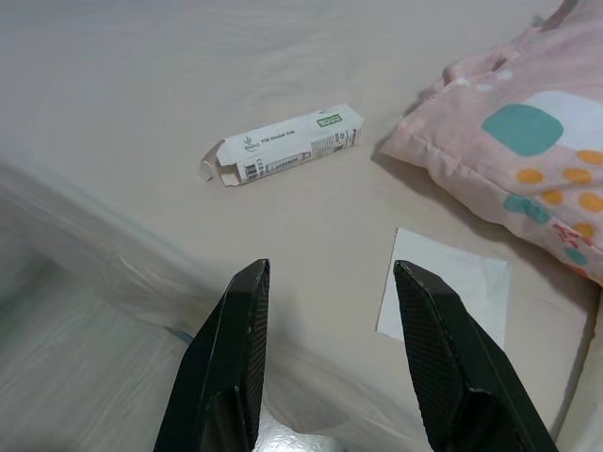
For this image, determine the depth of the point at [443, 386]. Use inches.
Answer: 3.0 in
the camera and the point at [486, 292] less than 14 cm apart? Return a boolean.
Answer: False
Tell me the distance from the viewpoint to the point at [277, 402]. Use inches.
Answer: 14.9 in
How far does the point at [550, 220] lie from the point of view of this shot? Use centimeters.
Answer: 30.5 cm
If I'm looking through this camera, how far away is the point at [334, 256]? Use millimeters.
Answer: 347 mm
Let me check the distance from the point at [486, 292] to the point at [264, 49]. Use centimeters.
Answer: 38.3 cm
